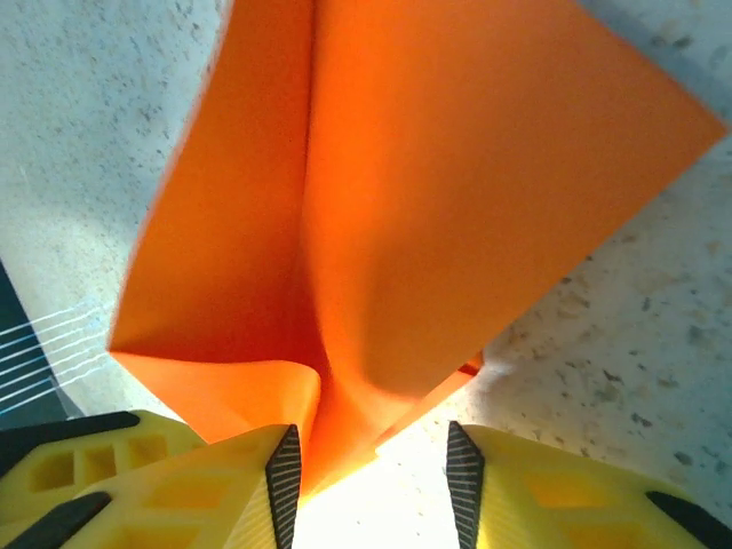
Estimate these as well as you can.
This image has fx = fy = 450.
### what depth is point column 621, row 248 at
Options: 12cm | 7cm | 4cm | 21cm
7cm

### Seen from the camera, which is farther off, point column 661, row 264 or point column 358, row 183?
Options: point column 661, row 264 | point column 358, row 183
point column 358, row 183

### Find the distance between point column 593, row 144 and the camera.
Options: 6cm | 13cm
6cm

